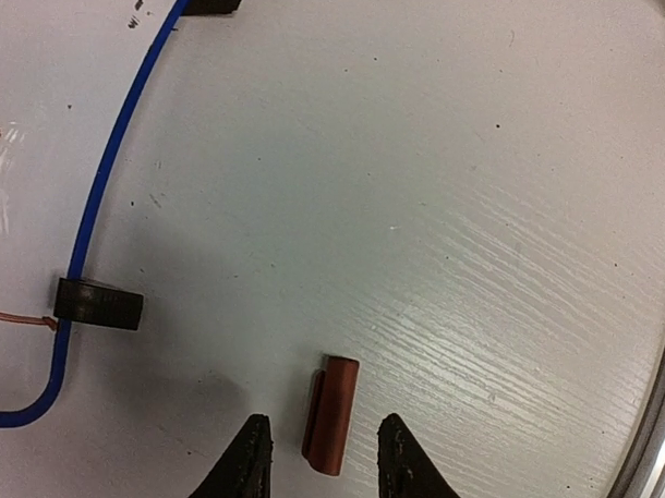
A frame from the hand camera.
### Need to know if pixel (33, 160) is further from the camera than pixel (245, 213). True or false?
False.

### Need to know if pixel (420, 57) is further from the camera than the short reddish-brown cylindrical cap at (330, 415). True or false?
True.

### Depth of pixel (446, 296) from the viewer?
13.6 cm.

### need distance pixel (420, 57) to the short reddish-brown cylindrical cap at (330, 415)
16.3 cm.

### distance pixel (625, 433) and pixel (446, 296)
12.3 cm.

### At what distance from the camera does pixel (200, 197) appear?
14.0 cm.

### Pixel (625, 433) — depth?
12.7 cm.

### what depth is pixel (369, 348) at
13.1 cm.

